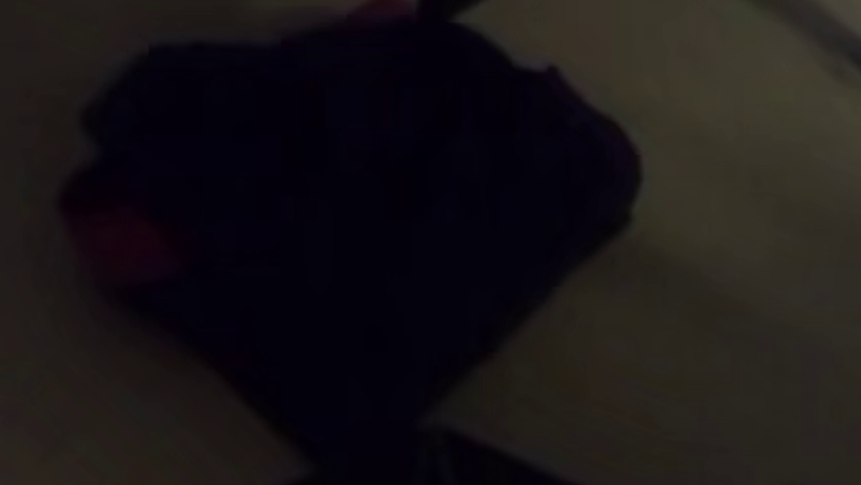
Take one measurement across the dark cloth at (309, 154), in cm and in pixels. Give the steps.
Actual size ≈ 15.3 cm
Opposite edges: (201, 46), (499, 344)
Size in the image = √((499 − 201)² + (344 − 46)²) = 421 px
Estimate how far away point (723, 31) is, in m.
0.454
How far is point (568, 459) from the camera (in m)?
0.248
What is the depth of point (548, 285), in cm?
27.0
